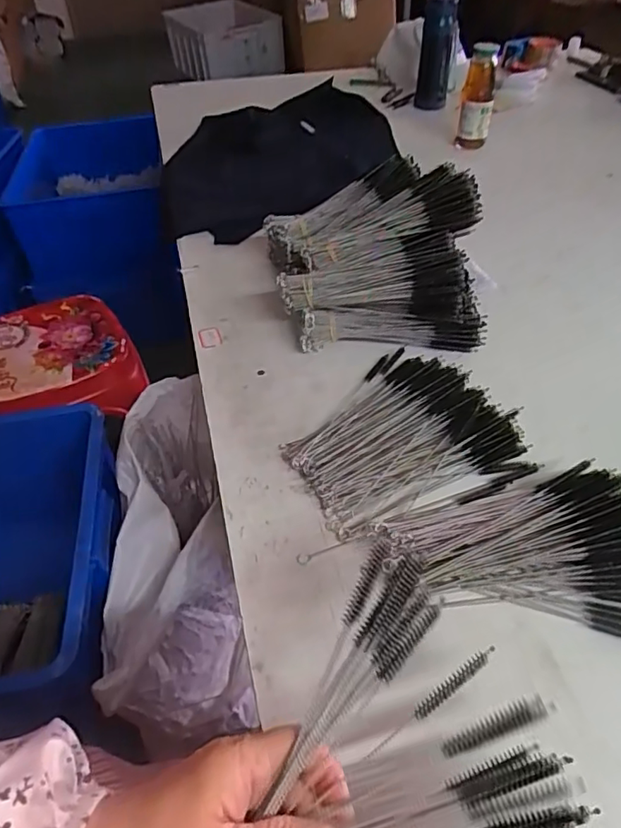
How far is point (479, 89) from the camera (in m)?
0.999
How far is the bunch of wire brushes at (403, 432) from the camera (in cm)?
53.5
